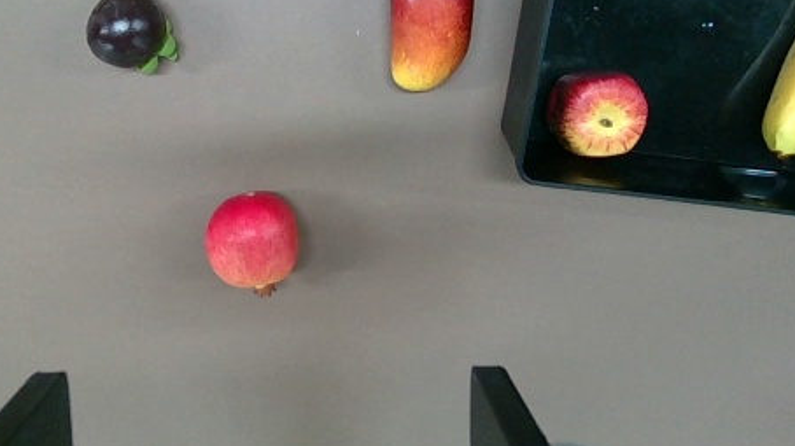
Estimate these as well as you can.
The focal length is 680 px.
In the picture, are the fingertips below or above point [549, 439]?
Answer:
Above.
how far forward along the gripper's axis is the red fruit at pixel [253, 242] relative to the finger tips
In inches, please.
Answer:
Approximately 14.3 inches.
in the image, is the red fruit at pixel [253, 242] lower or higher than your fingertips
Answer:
Higher.
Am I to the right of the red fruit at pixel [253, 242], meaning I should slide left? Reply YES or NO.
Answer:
YES
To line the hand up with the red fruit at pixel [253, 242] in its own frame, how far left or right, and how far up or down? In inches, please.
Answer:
1.6 inches to the left, then 2.3 inches down.
